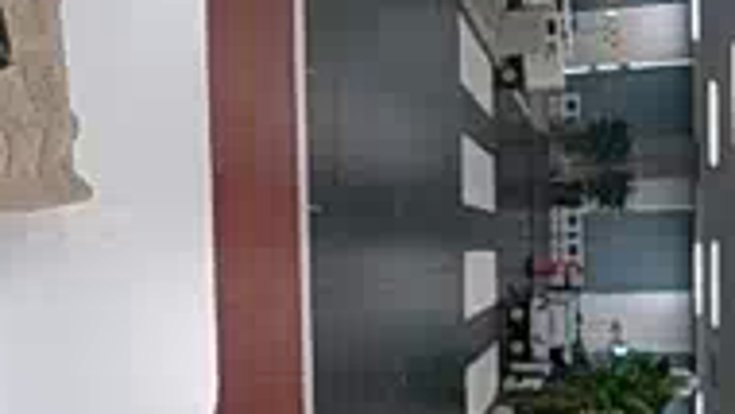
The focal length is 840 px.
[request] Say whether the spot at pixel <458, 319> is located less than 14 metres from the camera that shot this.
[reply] yes
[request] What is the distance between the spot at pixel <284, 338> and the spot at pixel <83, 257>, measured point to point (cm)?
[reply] 254.5
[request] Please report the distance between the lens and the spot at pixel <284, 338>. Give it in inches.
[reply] 115.5
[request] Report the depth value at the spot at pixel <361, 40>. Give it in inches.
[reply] 161.0
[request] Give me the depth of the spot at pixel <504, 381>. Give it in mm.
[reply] 9281
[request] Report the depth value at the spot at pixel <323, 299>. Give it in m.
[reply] 3.368
